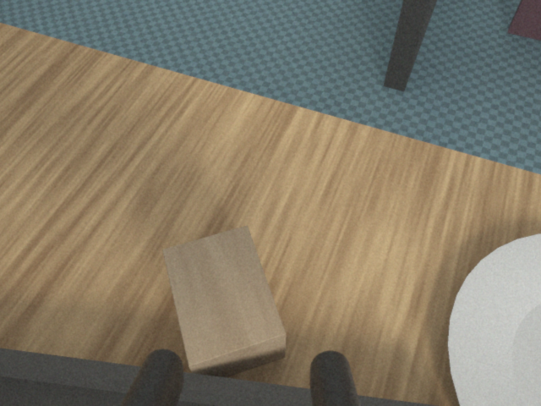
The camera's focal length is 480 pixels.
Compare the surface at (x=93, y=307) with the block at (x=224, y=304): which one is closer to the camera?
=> The block at (x=224, y=304)
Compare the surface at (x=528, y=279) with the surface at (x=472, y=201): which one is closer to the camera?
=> The surface at (x=528, y=279)
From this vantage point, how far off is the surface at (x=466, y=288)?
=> 254 mm
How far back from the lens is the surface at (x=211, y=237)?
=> 248 mm
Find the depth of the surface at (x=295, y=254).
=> 283 mm
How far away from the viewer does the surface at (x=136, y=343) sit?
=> 254 mm
